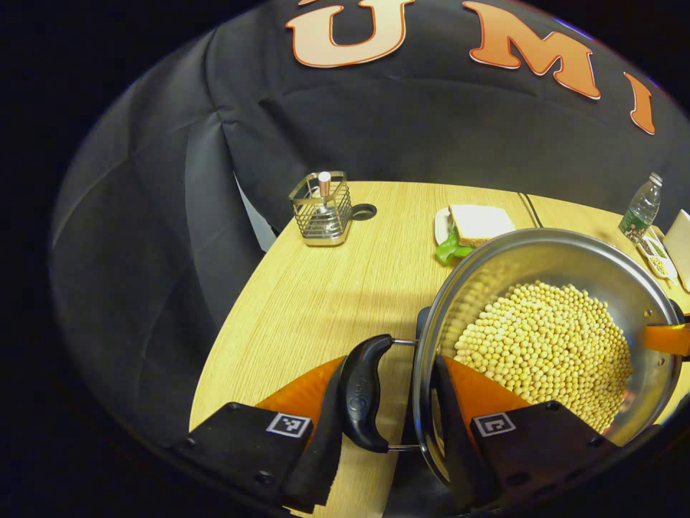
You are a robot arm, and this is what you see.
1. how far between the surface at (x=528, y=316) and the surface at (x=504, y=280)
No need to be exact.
roughly 0.05 meters
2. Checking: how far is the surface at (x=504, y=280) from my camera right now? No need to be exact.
roughly 0.17 meters
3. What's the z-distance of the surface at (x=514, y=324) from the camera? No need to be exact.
roughly 0.15 meters
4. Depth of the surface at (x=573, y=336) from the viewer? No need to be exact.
roughly 0.12 meters
